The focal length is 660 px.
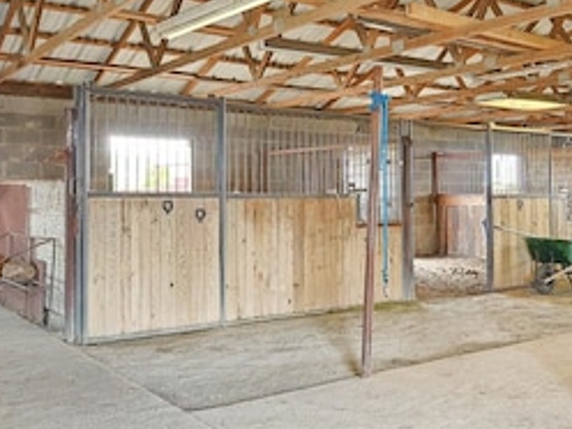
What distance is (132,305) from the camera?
6.54 m

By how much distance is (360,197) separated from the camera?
8.14 metres

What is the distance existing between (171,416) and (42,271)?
384 cm

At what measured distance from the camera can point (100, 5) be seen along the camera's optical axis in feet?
16.6

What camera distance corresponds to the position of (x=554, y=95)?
9173 millimetres

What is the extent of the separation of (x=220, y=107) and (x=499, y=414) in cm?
425

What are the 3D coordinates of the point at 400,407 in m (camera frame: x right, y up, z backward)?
(0.72, -1.19, -4.05)

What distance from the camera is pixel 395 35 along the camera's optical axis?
614cm

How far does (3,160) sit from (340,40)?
4874mm

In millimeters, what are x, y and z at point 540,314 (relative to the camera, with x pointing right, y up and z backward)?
(2894, -1130, -7168)

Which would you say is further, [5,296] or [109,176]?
[5,296]

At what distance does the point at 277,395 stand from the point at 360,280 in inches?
149

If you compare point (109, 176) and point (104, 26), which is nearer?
point (109, 176)

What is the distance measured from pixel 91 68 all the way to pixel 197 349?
4.64m

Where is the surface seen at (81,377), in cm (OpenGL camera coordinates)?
(-143, -117, -505)

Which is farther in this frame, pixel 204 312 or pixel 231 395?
pixel 204 312

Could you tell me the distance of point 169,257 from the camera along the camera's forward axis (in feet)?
22.1

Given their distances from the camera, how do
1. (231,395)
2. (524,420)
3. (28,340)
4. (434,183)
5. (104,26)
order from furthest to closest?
(434,183) → (104,26) → (28,340) → (231,395) → (524,420)

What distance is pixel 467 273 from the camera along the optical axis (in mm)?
10884

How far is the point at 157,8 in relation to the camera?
750 cm

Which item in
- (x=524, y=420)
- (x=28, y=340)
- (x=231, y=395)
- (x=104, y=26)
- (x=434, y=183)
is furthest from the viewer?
(x=434, y=183)

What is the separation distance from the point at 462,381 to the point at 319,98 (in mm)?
6355

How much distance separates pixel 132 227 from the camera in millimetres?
6536
